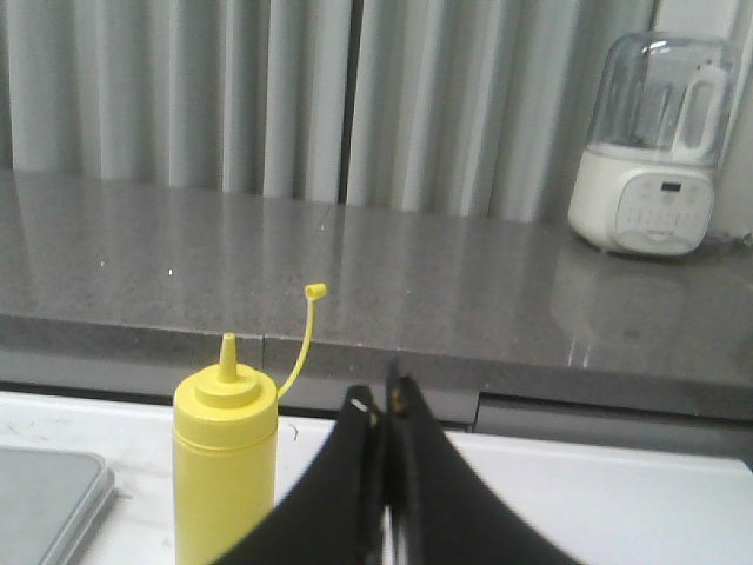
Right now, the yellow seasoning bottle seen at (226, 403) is 9.5 inches from the gripper tips.
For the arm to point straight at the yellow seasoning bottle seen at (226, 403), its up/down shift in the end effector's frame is 4.7 inches down.
